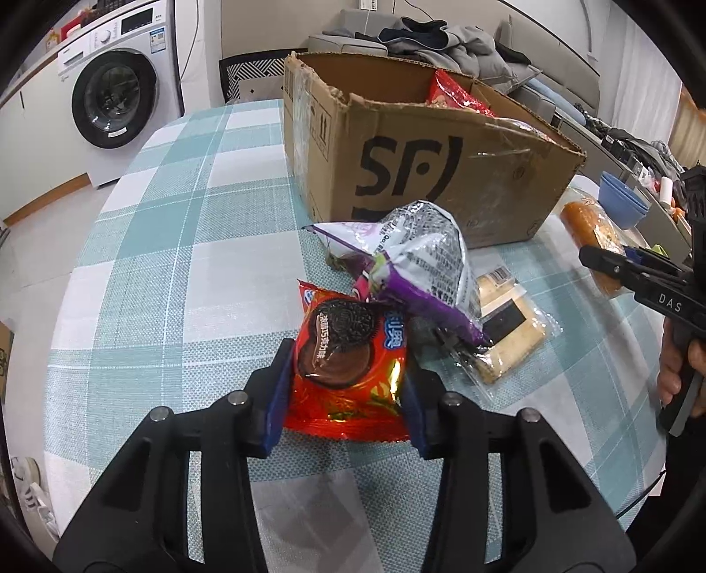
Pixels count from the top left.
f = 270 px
(1) Who's closer to the camera, the red chocolate-cookie packet at (344,397) or the point at (283,299)?
1: the red chocolate-cookie packet at (344,397)
2: the point at (283,299)
Solution: 1: the red chocolate-cookie packet at (344,397)
(2) Who's closer to the camera, the red bag at (455,93) or the table at (177,265)?
1: the table
2: the red bag
Solution: 1: the table
(3) Who's closer to the camera, the point at (350,333) or the box at (441,176)?
1: the box at (441,176)
2: the point at (350,333)
Solution: 2: the point at (350,333)
(4) Who's closer to the camera, the point at (170,189) or the point at (405,110)?
1: the point at (405,110)
2: the point at (170,189)
Solution: 1: the point at (405,110)
